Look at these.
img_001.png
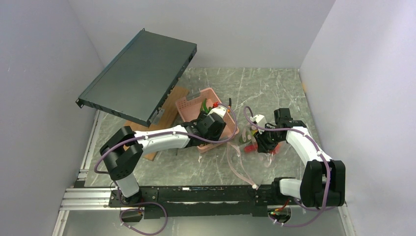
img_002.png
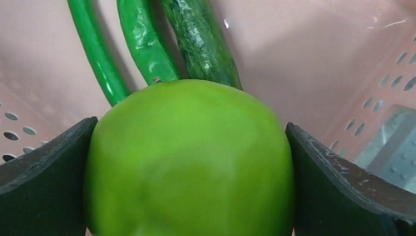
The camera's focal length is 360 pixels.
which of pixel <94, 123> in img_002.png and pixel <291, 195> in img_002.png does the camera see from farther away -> pixel <94, 123> in img_002.png
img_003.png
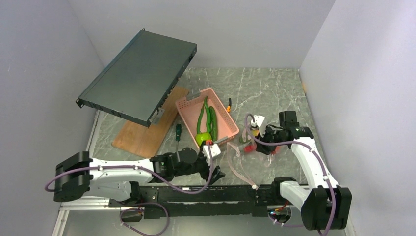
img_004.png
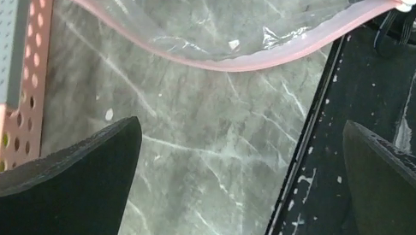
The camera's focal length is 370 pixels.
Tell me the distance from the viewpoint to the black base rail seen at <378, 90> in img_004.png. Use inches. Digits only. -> 11.0
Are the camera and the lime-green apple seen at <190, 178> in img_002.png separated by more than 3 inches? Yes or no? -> Yes.
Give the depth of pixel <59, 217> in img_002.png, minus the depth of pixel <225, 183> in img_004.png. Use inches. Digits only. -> -6.5
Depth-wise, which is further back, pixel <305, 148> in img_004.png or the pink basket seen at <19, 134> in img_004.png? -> pixel <305, 148> in img_004.png
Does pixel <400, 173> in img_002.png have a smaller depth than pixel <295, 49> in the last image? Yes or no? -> Yes.
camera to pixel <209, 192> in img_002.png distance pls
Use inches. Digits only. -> 3.9
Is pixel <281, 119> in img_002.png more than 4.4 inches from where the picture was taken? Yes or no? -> Yes.
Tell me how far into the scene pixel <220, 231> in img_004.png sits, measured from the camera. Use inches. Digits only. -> 10.2
